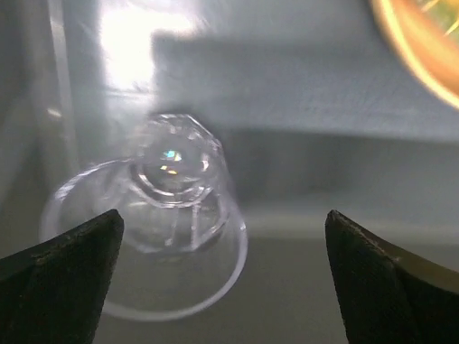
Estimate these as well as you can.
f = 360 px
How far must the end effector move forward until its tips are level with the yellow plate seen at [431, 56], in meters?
About 0.075 m, forward only.
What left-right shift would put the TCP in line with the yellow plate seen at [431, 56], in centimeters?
Close to 10.3 cm to the right.
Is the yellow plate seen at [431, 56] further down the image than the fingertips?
No.
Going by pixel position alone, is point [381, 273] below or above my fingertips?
In the image, point [381, 273] is below the fingertips.
